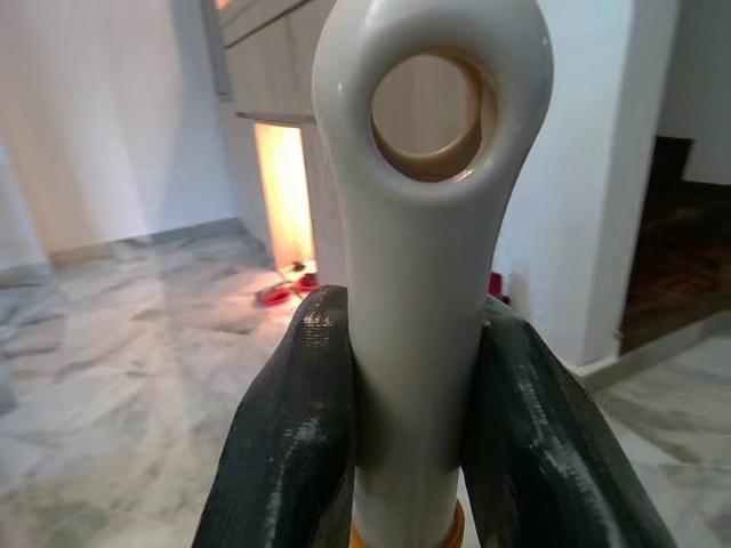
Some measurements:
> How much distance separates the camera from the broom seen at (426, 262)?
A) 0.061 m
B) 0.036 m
A
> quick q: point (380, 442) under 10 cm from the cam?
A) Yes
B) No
A
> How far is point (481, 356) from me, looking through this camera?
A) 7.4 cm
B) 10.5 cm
A
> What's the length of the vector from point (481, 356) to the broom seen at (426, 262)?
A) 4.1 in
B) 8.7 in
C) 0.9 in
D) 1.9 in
C
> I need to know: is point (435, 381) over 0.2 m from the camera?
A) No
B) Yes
A
